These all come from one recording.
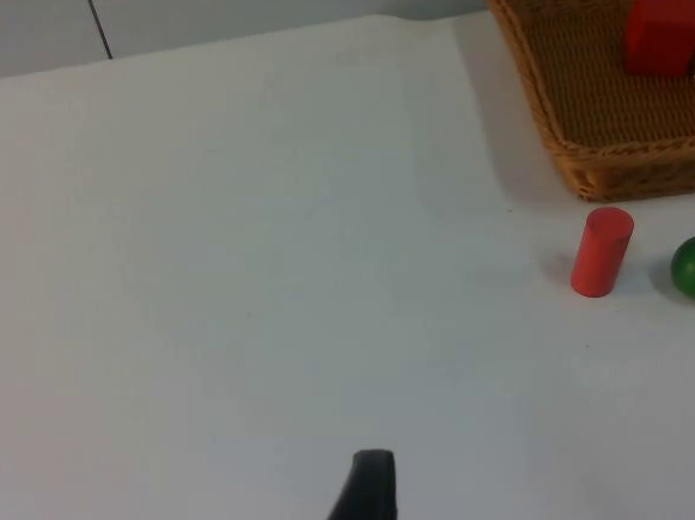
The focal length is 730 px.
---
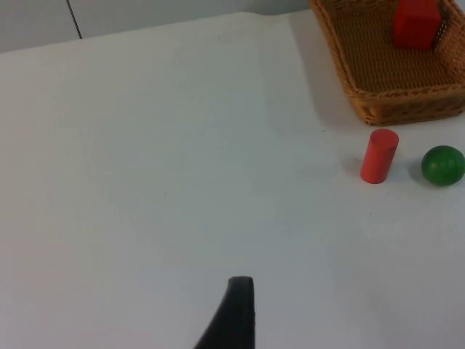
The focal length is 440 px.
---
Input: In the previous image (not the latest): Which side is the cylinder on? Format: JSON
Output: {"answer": "right"}
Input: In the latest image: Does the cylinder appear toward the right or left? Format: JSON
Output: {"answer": "right"}
